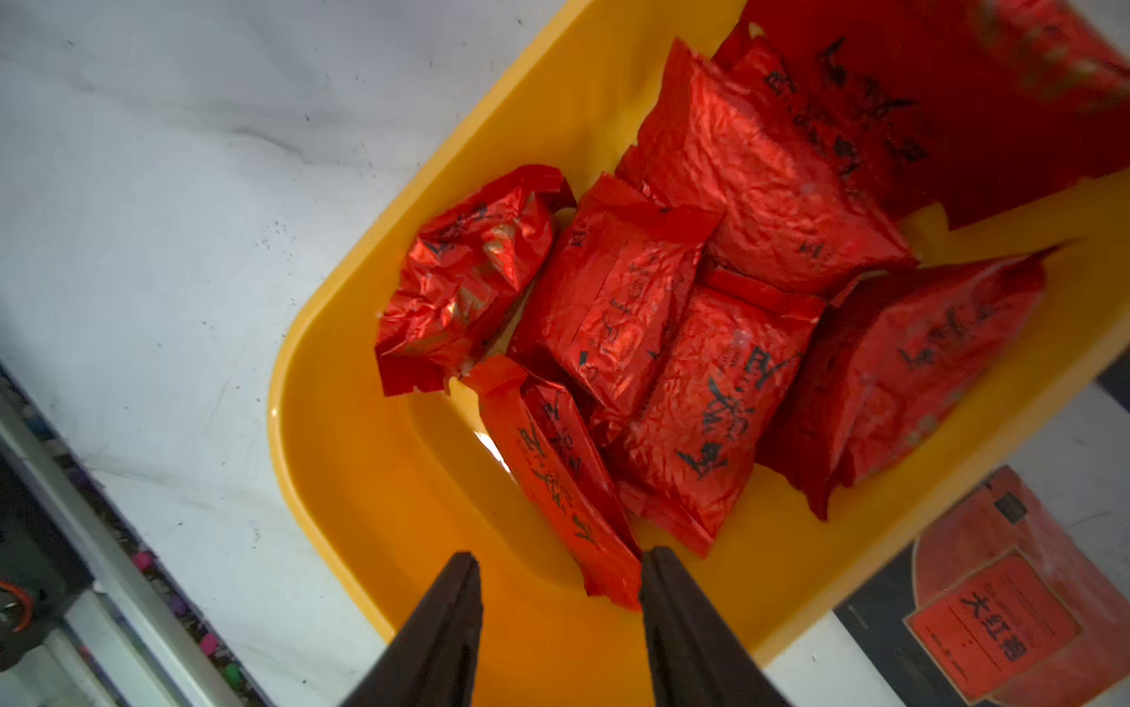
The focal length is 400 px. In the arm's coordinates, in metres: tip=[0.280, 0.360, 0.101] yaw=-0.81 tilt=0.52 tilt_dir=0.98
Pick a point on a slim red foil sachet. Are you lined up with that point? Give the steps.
Slim red foil sachet: pixel (564, 484)
Spot straight below the gripper: (574, 510)
Error right in the picture ≈ -0.004 m
Error up in the picture ≈ 0.008 m
Picture right, in the arm's axes = (cos(yaw), sin(yaw)) = (cos(-0.81), sin(-0.81)) = (0.689, -0.724)
Picture up, in the arm's axes = (-sin(yaw), cos(yaw)) = (0.724, 0.689)
Move = error right · picture right + error up · picture up = -0.004 · (0.689, -0.724) + 0.008 · (0.724, 0.689) = (0.003, 0.008) m
Goal = tip + move = (0.280, 0.360) + (0.003, 0.008) = (0.283, 0.368) m
Length of the move = √(0.003² + 0.008²) = 0.009 m
Lined up (within 0.02 m)? 0.009 < 0.02, so yes
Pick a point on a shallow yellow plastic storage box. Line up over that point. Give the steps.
Shallow yellow plastic storage box: pixel (319, 368)
Spot straight below the gripper: (574, 510)
Error right in the picture ≈ -0.087 m
Error up in the picture ≈ 0.045 m
Picture right, in the arm's axes = (cos(yaw), sin(yaw)) = (cos(-0.81), sin(-0.81)) = (0.689, -0.724)
Picture up, in the arm's axes = (-sin(yaw), cos(yaw)) = (0.724, 0.689)
Move = error right · picture right + error up · picture up = -0.087 · (0.689, -0.724) + 0.045 · (0.724, 0.689) = (-0.027, 0.094) m
Goal = tip + move = (0.280, 0.360) + (-0.027, 0.094) = (0.253, 0.454) m
Length of the move = √((-0.027)² + 0.094²) = 0.098 m
Lined up already (within 0.02 m)? 0.098 ≥ 0.02, so no
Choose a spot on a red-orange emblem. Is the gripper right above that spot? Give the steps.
Red-orange emblem: pixel (1001, 611)
Spot straight below the gripper: (574, 510)
Error right in the picture ≈ 0.163 m
Error up in the picture ≈ -0.043 m
Picture right, in the arm's axes = (cos(yaw), sin(yaw)) = (cos(-0.81), sin(-0.81)) = (0.689, -0.724)
Picture up, in the arm's axes = (-sin(yaw), cos(yaw)) = (0.724, 0.689)
Move = error right · picture right + error up · picture up = 0.163 · (0.689, -0.724) + (-0.043) · (0.724, 0.689) = (0.081, -0.148) m
Goal = tip + move = (0.280, 0.360) + (0.081, -0.148) = (0.361, 0.212) m
Length of the move = √(0.081² + (-0.148)²) = 0.169 m
Lined up (within 0.02 m)? 0.169 ≥ 0.02, so no
